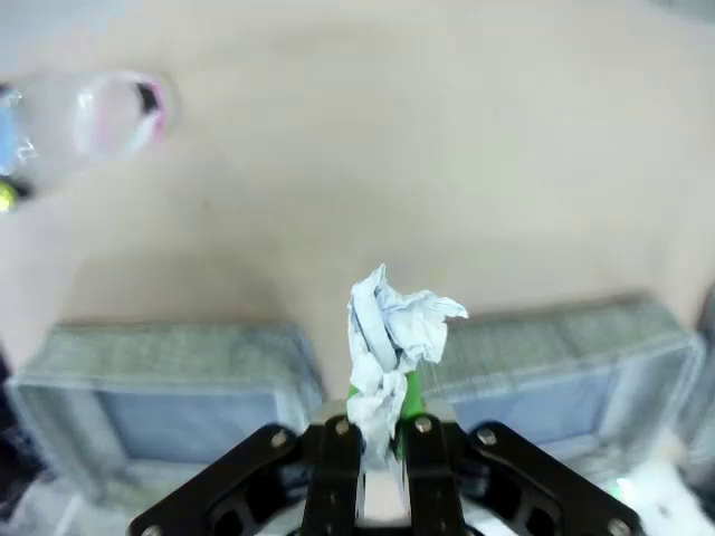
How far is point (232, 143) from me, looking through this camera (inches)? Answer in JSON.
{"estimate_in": 10.4}

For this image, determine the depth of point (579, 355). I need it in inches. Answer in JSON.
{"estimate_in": 10.4}

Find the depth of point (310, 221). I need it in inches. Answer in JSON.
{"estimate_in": 11.5}

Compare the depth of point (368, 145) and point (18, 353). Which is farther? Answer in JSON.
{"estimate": "point (18, 353)"}

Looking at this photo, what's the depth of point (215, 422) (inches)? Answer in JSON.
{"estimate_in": 14.5}

